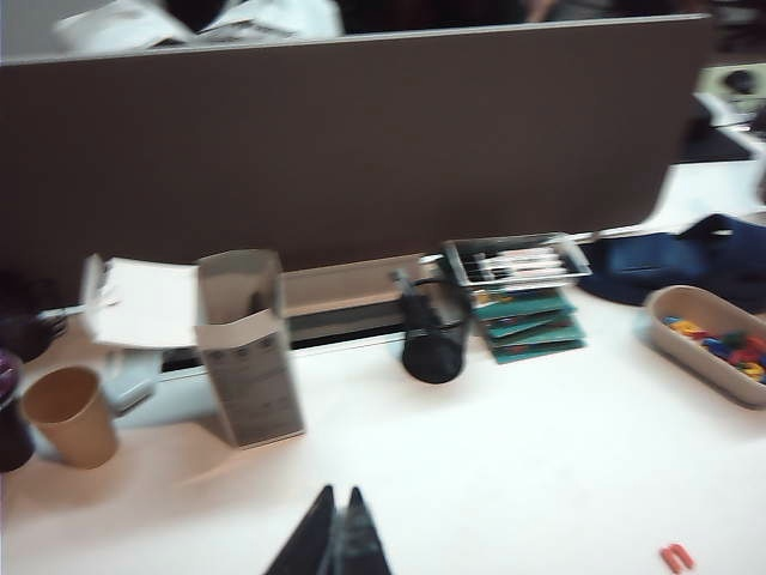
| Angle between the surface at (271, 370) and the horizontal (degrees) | 89 degrees |
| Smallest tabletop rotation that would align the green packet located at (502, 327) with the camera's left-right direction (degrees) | 14 degrees |
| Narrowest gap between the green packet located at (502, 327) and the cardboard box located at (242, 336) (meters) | 0.257 metres |
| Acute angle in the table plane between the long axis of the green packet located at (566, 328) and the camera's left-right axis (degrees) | 11 degrees |
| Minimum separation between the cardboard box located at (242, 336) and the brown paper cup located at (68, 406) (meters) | 0.111 metres |
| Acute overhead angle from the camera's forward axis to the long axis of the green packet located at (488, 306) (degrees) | 83 degrees |
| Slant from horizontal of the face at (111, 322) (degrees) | 23 degrees |
